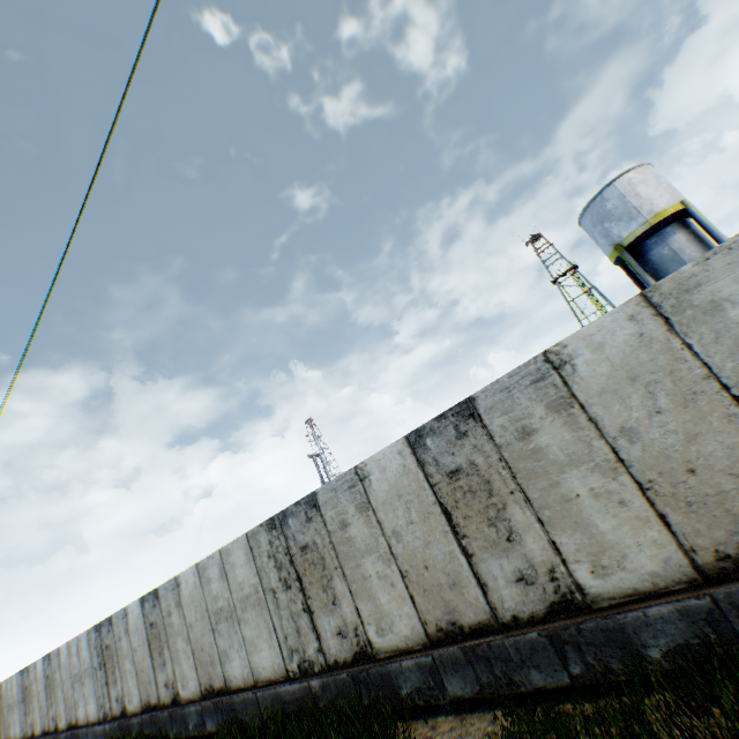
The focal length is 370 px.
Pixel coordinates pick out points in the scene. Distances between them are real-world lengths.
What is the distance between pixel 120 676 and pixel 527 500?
14.8 meters

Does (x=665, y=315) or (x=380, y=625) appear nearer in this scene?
(x=665, y=315)

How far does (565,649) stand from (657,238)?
20.9 meters

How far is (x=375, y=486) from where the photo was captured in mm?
6355

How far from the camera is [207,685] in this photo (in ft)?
29.7

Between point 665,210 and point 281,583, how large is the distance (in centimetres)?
2287

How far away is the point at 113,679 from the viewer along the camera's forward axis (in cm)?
1221

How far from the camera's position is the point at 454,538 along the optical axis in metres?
5.48

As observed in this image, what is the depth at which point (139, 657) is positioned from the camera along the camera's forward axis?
442 inches

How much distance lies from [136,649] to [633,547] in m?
14.0

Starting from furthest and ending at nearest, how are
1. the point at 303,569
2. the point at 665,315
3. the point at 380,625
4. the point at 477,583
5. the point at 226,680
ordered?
the point at 226,680 > the point at 303,569 > the point at 380,625 > the point at 477,583 > the point at 665,315

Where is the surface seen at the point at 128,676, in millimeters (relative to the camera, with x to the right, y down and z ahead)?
(-7544, 9606, 11578)

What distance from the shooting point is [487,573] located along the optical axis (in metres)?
5.18

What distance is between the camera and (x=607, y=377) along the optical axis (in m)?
4.43

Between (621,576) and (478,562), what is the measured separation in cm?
172

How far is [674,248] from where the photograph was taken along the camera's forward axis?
18.0m

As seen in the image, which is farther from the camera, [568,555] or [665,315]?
[568,555]

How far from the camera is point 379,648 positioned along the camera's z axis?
20.3 feet

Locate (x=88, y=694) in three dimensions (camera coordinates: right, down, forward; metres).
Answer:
(-10.21, 11.81, 13.42)

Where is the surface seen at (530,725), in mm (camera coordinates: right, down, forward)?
(1880, 4158, 4312)

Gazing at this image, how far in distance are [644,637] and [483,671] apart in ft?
7.10

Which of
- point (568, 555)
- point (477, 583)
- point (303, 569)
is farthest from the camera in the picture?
point (303, 569)

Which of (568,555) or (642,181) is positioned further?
(642,181)
